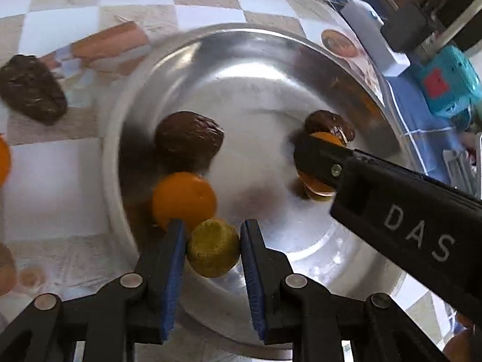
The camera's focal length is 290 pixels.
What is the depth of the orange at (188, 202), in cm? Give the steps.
Real size ~ 3.4 cm
Opposite edges: (152, 197), (216, 206)
Apparent size = sqrt((216 - 152)**2 + (206 - 197)**2) = 65 px
Depth = focal length * real size / apparent size = 290 * 3.4 / 65 = 15.2 cm
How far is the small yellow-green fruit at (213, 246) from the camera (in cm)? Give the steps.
Real size ~ 2.5 cm
Opposite edges: (192, 268), (233, 227)
Apparent size = sqrt((233 - 192)**2 + (268 - 227)**2) = 58 px
Depth = focal length * real size / apparent size = 290 * 2.5 / 58 = 12.5 cm
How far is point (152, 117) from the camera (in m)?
0.172
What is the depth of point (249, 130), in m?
0.205
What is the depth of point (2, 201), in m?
0.137
